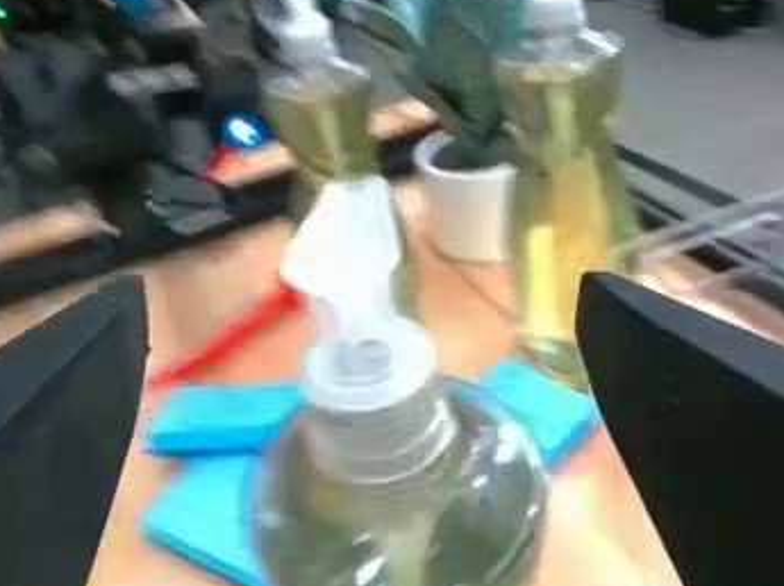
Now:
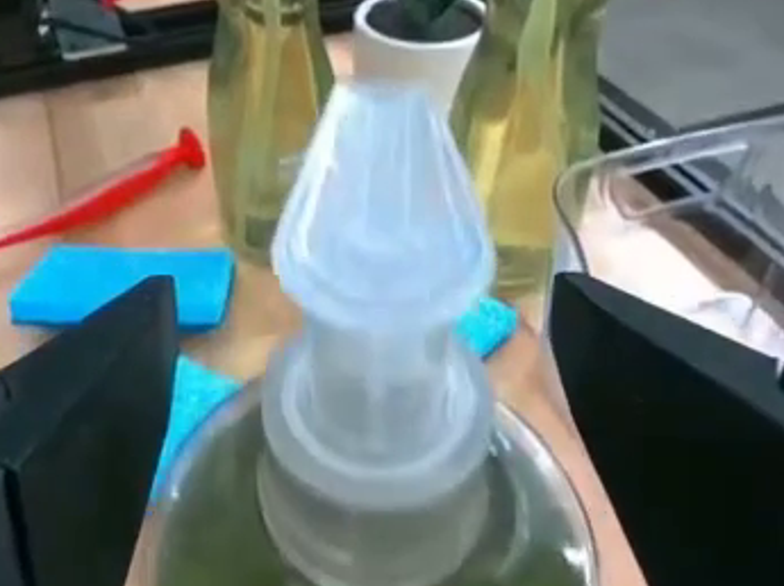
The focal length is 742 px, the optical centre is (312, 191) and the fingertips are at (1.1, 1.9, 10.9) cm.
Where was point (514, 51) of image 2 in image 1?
[541, 162]
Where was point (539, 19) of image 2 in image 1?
[557, 134]
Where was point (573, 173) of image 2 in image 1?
[616, 256]
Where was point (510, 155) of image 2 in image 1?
[563, 252]
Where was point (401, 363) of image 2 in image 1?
[367, 322]
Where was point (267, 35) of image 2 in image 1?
[334, 185]
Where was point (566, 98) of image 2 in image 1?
[602, 197]
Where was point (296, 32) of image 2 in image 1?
[359, 179]
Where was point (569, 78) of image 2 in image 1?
[600, 179]
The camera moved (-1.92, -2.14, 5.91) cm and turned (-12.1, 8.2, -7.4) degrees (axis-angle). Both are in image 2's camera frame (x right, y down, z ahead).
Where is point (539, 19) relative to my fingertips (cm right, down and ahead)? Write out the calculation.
Same point in image 1: (557, 134)
Lens distortion: small
Without the rotation = (557, 134) rotated by (12.1, -8.2, 7.4) degrees = (465, 3)
Disparity in x = 465 − 539 = -74 px
Pixels from centre = 465 − 312 = 153 px
Depth = (focal length × move right − pixels from centre × move ahead) / disparity = (742 × (-1.92) − 153 × 5.91) / (-74) = (-1424.64 − 904.23) / (-74) = -2328.87 / (-74) = 31.5 cm
Right of the camera = (x − centre x) × depth / focal length = (539 − 312) × 31.5 / 742 = 9.6 cm
Down from the camera = (y − centre y) × depth / focal length = (19 − 191) × 31.5 / 742 = -7.3 cm
Offset = (right, down, depth) − fingertips = (9.6, -7.3, 31.5) − (1.1, 1.9, 10.9) = (8.5, -9.2, 20.6) cm
Between the fingers? no
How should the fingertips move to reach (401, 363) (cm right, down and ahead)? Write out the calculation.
Same point in image 1: (367, 322)
Lens distortion: small
Without the rotation = (367, 322) rotated by (12.1, -8.2, 7.4) degrees = (253, 163)
Disparity in y = 163 − 363 = -200 px
Pixels from centre = 163 − 191 = -28 px
Depth = (focal length × move down − pixels from centre × move ahead) / disparity = (742 × (-2.14) − (-28) × 5.91) / (-200) = (-1587.88 − (-165.48)) / (-200) = -1422.4 / (-200) = 7.1 cm
Right of the camera = (x − centre x) × depth / focal length = (401 − 312) × 7.1 / 742 = 0.9 cm
Down from the camera = (y − centre y) × depth / focal length = (363 − 191) × 7.1 / 742 = 1.6 cm
Offset = (right, down, depth) − fingertips = (0.9, 1.6, 7.1) − (1.1, 1.9, 10.9) = (-0.2, -0.3, -3.8) cm
Between the fingers? maybe
